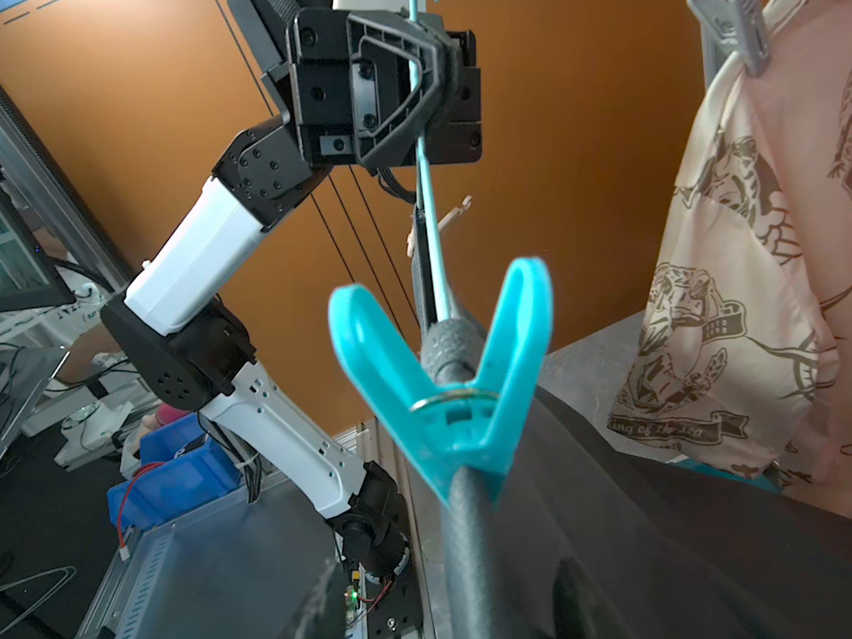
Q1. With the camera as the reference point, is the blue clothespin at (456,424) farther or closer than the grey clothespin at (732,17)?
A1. closer

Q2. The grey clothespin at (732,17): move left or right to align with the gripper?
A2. left

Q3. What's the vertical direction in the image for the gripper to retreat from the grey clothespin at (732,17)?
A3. down

